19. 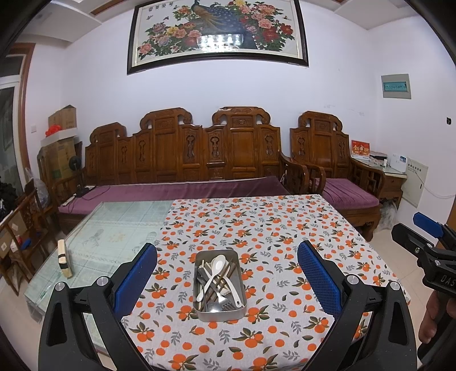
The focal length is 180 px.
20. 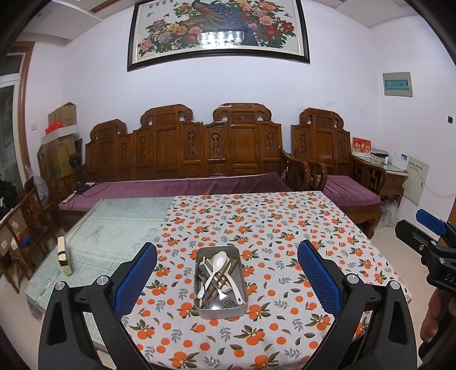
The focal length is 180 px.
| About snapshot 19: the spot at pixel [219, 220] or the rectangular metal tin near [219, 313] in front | The rectangular metal tin near [219, 313] |
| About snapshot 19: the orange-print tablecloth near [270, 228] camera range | 68.4 centimetres |
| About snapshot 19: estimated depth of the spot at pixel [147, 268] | 9.4 centimetres |
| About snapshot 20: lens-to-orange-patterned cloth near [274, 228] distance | 66.2 centimetres |
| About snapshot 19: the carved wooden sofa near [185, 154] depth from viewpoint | 152.9 centimetres |
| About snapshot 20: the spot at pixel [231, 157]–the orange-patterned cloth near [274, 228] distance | 99.1 centimetres |
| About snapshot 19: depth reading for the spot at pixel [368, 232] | 113.0 centimetres |
